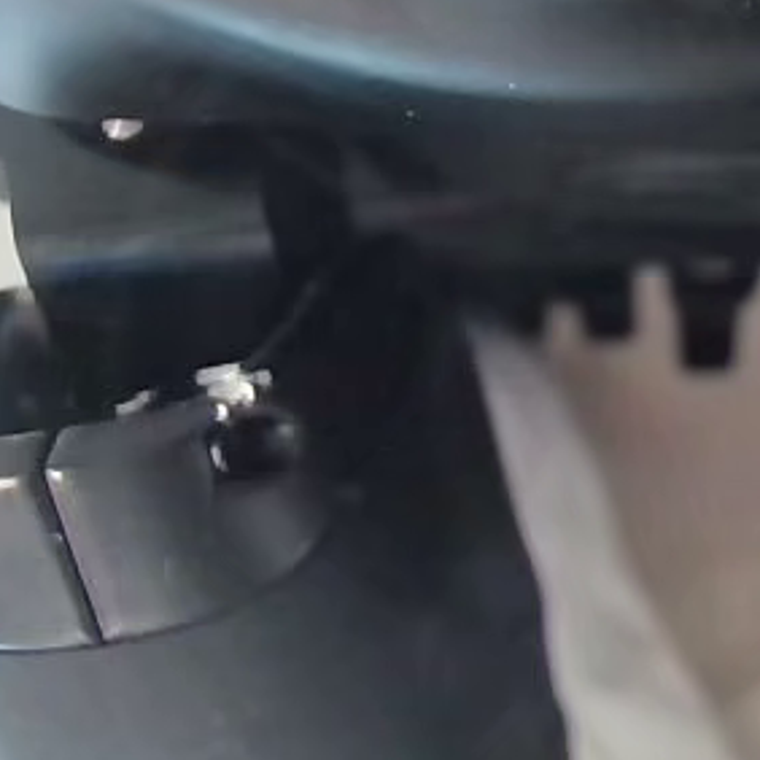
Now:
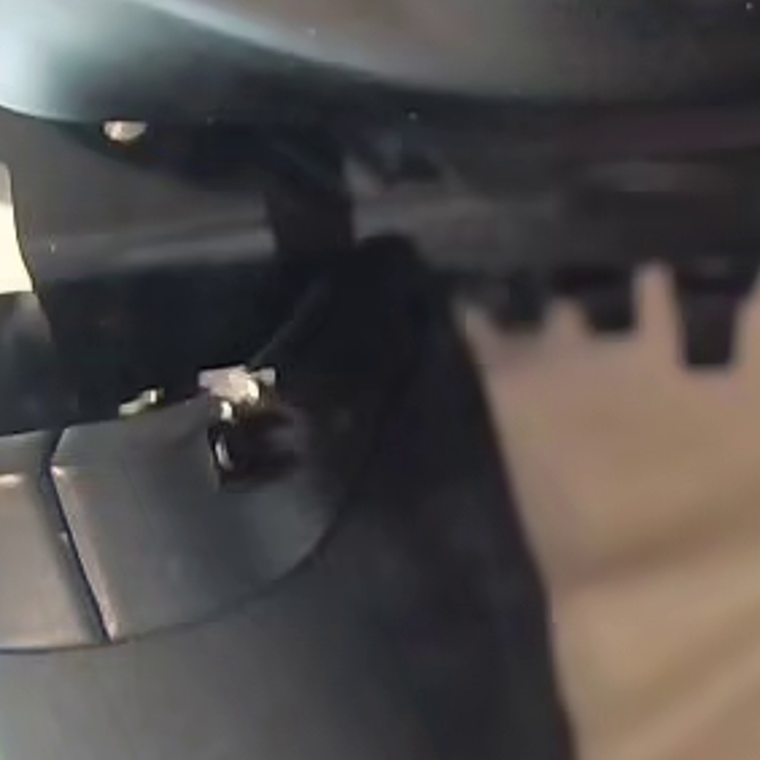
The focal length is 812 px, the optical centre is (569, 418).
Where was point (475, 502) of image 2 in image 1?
on the gripper
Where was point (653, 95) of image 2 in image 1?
on the gripper
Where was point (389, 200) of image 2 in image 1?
on the gripper
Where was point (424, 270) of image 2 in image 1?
on the gripper
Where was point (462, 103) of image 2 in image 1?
on the gripper
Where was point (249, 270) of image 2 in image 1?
on the gripper
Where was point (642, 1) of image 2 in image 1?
moved
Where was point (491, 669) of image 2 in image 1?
on the gripper
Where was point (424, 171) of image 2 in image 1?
on the gripper
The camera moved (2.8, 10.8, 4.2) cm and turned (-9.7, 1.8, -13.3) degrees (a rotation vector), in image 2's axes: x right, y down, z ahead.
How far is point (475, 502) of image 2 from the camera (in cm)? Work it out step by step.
Same point in image 1: it moves with the camera, so can't triangulate
Depth by eye: about 7.0 cm
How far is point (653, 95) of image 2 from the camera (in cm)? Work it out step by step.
Same point in image 1: it moves with the camera, so can't triangulate
Depth by eye: about 5.3 cm
